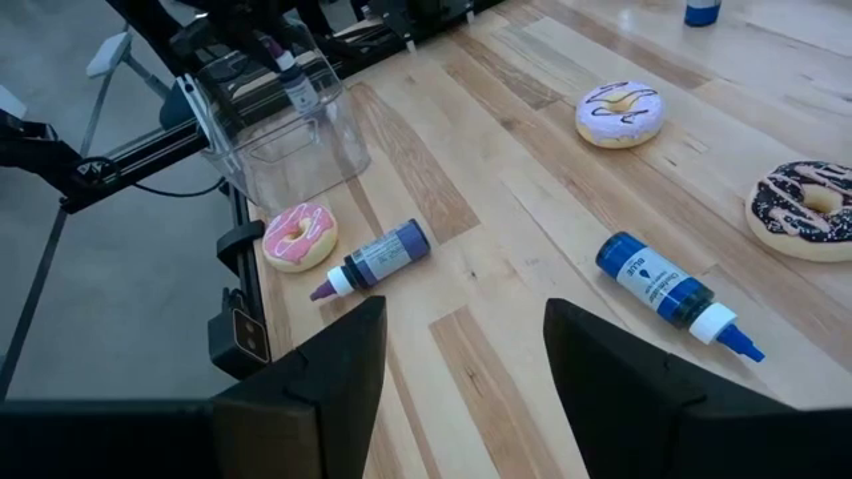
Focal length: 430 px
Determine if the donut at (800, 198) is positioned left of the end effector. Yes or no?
No.
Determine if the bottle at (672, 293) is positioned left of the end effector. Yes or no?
No.
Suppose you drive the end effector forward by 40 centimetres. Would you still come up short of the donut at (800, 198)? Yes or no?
No.
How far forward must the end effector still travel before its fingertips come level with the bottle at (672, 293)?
Approx. 16.6 centimetres.
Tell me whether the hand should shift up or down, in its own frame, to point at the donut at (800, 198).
Down.
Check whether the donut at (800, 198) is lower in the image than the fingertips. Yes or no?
No.
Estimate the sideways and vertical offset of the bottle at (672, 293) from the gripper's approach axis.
15.7 centimetres right; 7.9 centimetres down.
